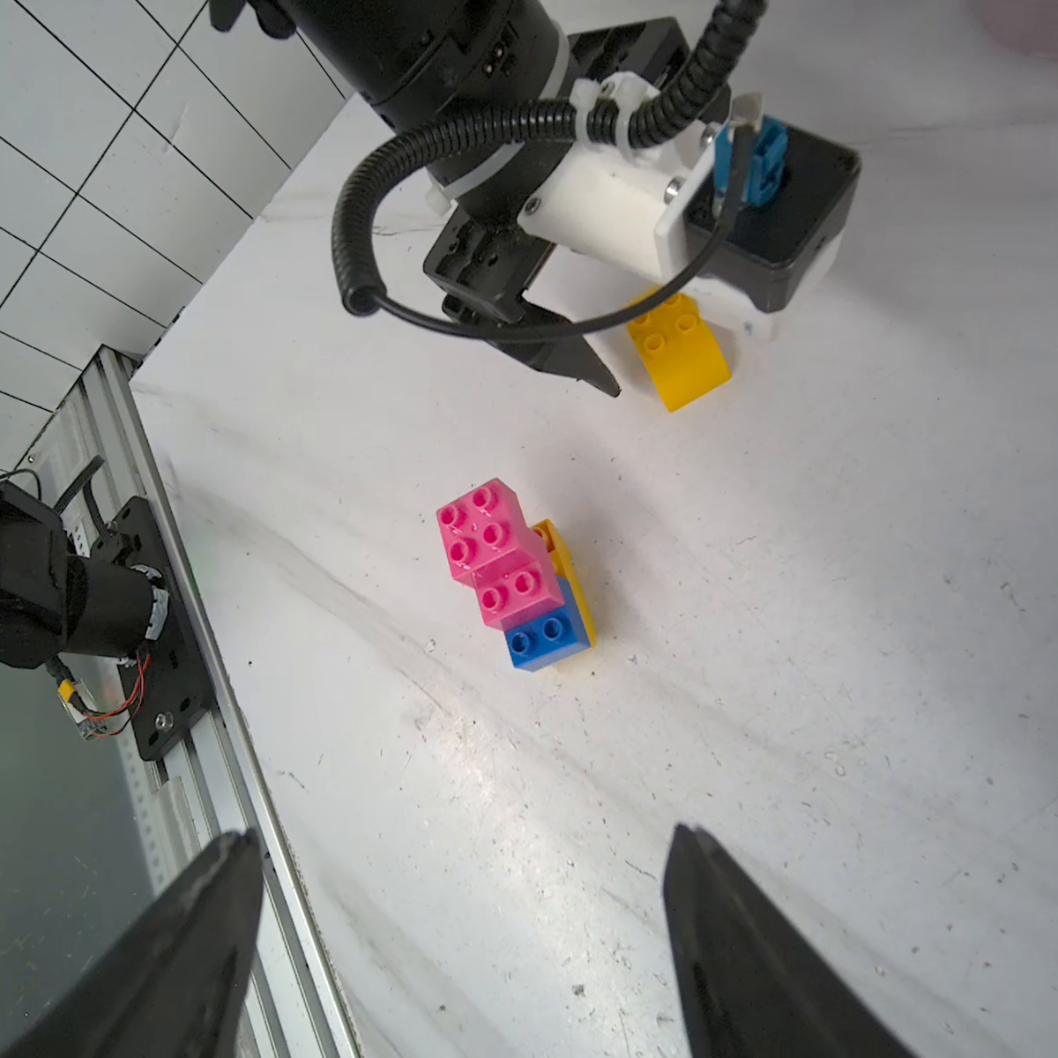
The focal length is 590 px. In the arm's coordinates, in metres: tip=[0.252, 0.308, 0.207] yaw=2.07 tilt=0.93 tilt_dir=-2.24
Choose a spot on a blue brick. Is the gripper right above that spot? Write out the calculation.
Blue brick: pixel (541, 641)
Going straight down, the gripper lands at: (670, 812)
Error right in the picture ≈ -0.041 m
Error up in the picture ≈ 0.065 m
Picture right, in the arm's axes = (cos(yaw), sin(yaw)) = (cos(2.07), sin(2.07)) = (-0.479, 0.878)
Picture up, in the arm's axes = (-sin(yaw), cos(yaw)) = (-0.878, -0.479)
Move = error right · picture right + error up · picture up = -0.041 · (-0.479, 0.878) + 0.065 · (-0.878, -0.479) = (-0.037, -0.067) m
New position = tip + move = (0.252, 0.308) + (-0.037, -0.067) = (0.215, 0.241) m
Length of the move = √((-0.037)² + (-0.067)²) = 0.077 m
Lined up (within 0.02 m)? 0.077 ≥ 0.02, so no
